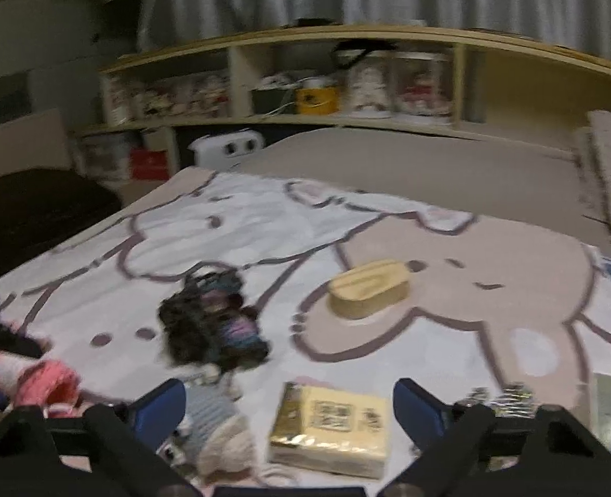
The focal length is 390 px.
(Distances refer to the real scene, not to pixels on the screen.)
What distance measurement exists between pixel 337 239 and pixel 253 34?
919mm

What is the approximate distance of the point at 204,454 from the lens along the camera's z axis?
0.623 ft

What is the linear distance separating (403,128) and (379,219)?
24.92 inches

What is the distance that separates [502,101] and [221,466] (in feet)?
4.21

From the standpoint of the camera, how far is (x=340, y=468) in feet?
0.68

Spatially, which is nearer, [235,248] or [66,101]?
[235,248]

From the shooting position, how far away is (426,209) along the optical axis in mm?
544

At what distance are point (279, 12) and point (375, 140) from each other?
0.79 meters

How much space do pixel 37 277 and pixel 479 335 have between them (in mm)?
494

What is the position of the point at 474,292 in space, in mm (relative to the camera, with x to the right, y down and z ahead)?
(177, 43, 375)

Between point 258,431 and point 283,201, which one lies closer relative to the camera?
point 258,431

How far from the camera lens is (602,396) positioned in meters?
0.20

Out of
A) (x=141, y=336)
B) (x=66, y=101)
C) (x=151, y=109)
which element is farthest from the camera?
(x=66, y=101)

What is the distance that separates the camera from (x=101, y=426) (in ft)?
0.23

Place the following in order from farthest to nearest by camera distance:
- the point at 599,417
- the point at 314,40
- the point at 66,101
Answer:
the point at 66,101 → the point at 314,40 → the point at 599,417

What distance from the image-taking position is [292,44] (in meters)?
1.31

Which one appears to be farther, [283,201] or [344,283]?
[283,201]

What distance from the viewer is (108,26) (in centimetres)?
209.4

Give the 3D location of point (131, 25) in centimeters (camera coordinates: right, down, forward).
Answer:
(-122.0, -164.3, 225.0)

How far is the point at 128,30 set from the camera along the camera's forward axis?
224.4 cm

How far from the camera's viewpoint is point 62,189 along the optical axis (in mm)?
1040

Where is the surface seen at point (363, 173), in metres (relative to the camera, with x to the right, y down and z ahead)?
(0.111, -0.146, 0.733)

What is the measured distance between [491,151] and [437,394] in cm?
80.6
